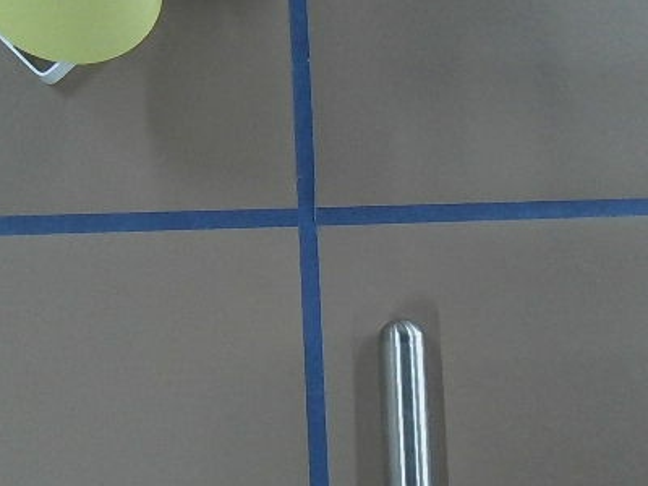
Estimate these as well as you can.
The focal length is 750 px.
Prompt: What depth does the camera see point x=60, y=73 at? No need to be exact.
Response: approximately 39 cm

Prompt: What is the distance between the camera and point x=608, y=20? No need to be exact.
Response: approximately 43 cm

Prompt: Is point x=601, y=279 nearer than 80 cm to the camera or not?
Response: yes

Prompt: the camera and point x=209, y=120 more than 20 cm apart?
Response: yes

